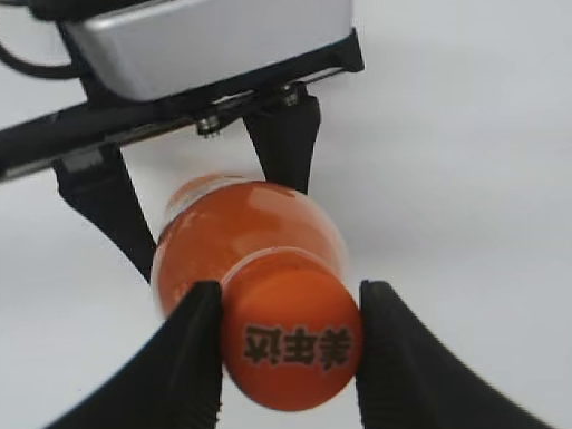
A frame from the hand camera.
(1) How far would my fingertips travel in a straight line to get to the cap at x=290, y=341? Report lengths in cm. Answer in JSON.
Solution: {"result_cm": 1.6}
